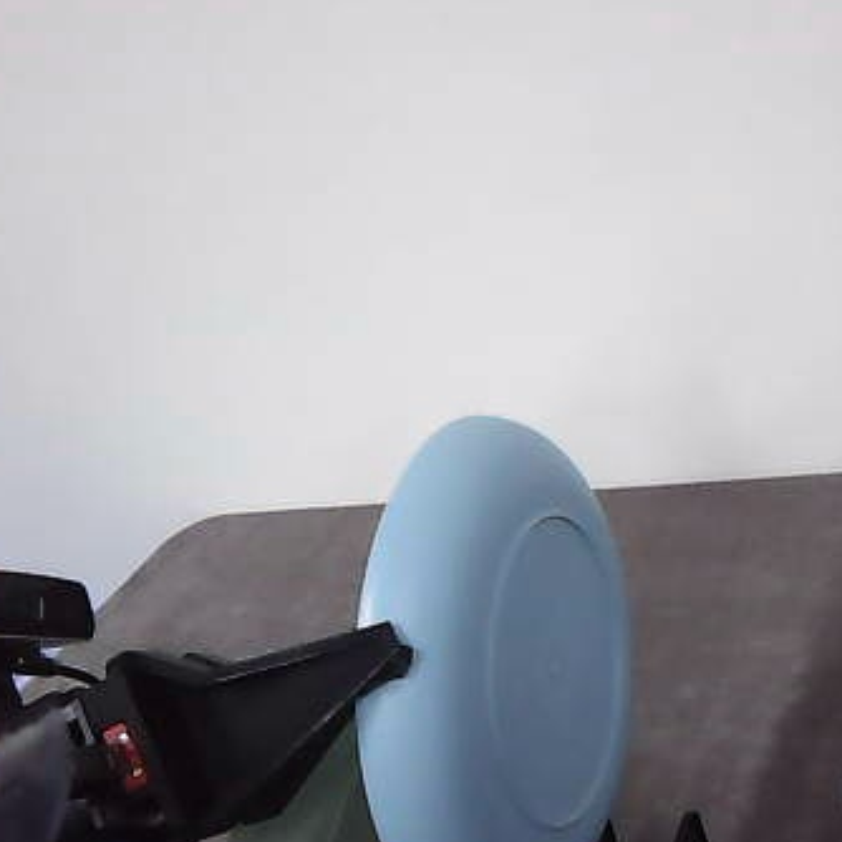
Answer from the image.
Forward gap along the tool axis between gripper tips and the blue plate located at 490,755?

209mm

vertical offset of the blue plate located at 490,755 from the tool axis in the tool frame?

down: 140mm

